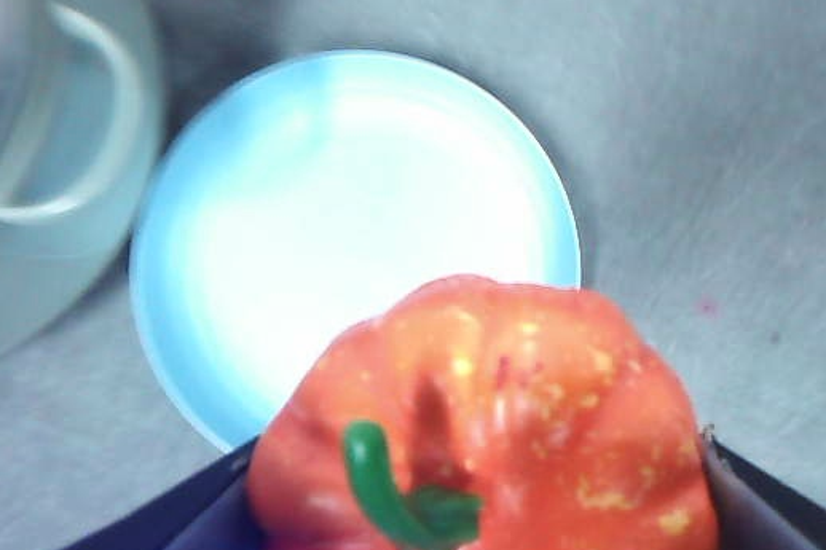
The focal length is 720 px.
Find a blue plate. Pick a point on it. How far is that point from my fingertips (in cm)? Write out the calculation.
Where the fingertips would meet: at (484, 455), depth ≈ 13.4 cm
Blue plate: at (346, 179), depth ≈ 34.9 cm
Forward = object depth - fingertip depth = 34.9 - 13.4 = 21.5 cm
Right of the fingertips ≈ -6.7 cm
Down from the fingertips ≈ -9.3 cm
Total distance = √(forward² + right² + down²) = √(21.5² + (-6.7)² + (-9.3)²) = 24.4 cm
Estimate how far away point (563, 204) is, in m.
0.332
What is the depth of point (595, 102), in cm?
35.8
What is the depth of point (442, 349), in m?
0.103
